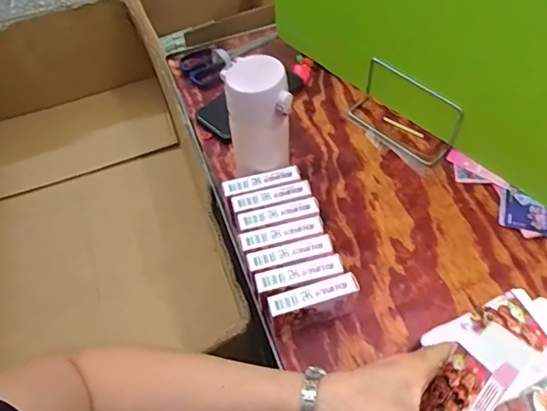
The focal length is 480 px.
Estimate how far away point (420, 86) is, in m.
0.629
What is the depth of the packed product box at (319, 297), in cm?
51.6
